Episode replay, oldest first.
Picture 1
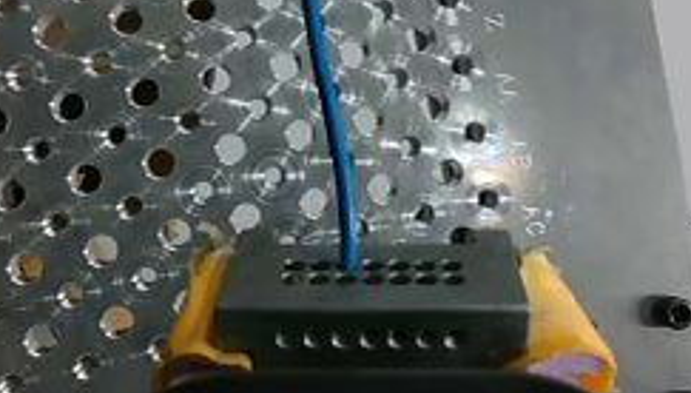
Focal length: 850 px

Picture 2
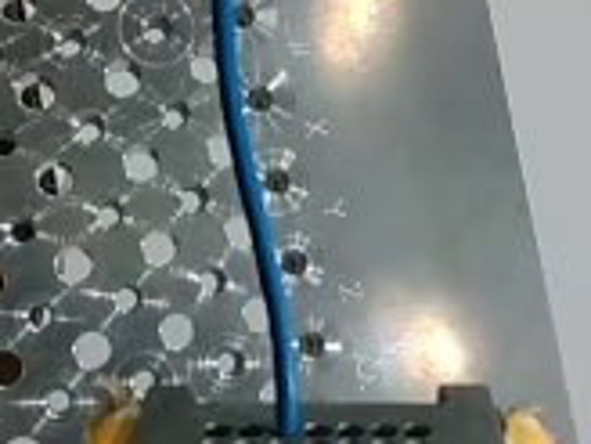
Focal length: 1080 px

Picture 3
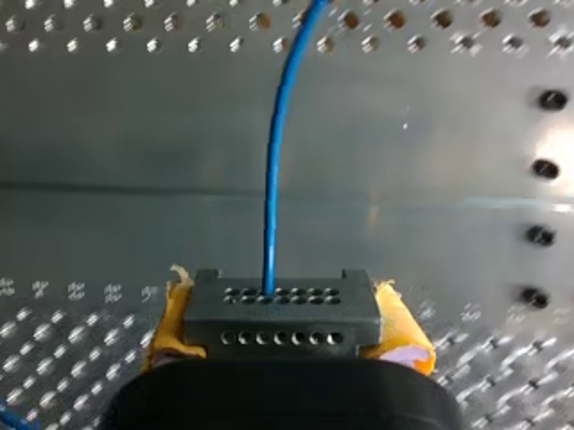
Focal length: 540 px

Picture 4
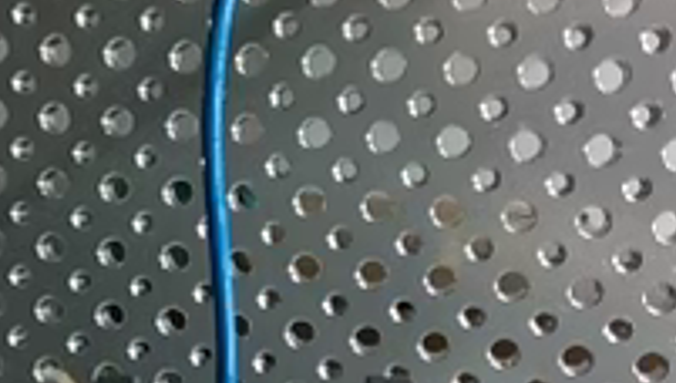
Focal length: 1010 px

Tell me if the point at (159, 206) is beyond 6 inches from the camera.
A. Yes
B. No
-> A
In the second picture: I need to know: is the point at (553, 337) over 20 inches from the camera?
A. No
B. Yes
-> A
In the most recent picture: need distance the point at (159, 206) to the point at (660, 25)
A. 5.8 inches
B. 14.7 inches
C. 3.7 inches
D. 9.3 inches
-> A
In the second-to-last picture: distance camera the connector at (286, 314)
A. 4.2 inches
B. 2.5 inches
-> A
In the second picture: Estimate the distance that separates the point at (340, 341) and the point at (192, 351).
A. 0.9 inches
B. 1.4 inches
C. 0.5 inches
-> B
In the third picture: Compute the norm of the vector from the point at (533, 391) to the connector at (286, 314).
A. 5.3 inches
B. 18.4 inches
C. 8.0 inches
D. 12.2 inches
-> C
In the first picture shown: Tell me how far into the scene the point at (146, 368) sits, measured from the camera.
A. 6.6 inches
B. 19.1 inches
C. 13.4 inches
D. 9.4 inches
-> D
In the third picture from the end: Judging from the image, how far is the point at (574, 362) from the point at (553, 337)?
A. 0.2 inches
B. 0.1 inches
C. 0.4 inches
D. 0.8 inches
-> D
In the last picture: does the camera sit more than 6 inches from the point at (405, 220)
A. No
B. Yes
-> B
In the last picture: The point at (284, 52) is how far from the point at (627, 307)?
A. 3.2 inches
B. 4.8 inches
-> B
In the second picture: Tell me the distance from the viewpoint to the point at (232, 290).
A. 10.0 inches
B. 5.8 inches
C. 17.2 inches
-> A
